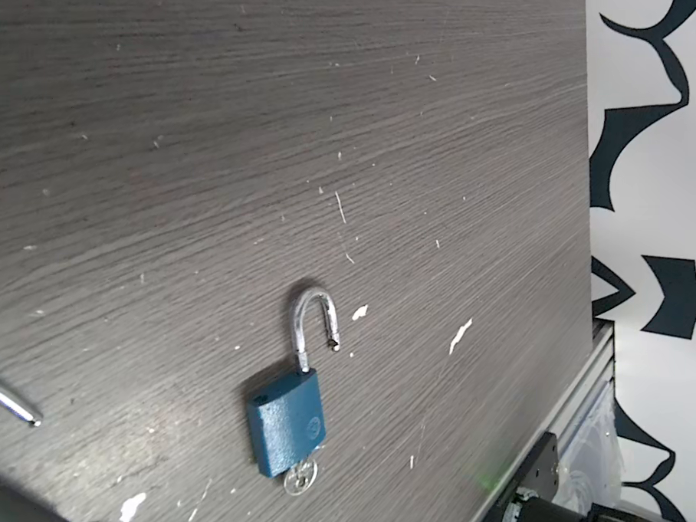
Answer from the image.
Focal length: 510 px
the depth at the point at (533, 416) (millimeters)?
~484 mm.
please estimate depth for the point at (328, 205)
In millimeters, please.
~267 mm.
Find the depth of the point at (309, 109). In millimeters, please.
~254 mm.
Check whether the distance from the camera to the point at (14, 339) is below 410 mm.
Yes.
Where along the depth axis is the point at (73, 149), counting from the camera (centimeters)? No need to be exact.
~18 cm.
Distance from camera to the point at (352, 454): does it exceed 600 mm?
No.
